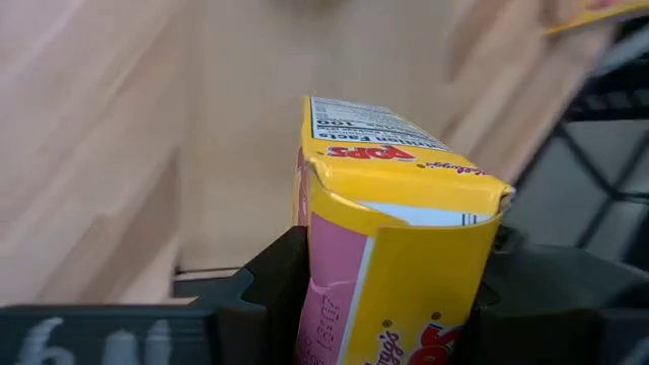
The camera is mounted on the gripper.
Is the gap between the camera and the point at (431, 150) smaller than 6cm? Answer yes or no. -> No.
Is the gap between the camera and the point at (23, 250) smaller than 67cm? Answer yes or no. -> Yes.
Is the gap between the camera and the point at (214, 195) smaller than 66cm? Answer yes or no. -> Yes.
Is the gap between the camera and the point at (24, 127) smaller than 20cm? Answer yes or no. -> No.
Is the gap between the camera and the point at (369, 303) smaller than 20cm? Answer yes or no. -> Yes.
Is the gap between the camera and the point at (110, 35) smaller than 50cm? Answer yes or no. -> Yes.
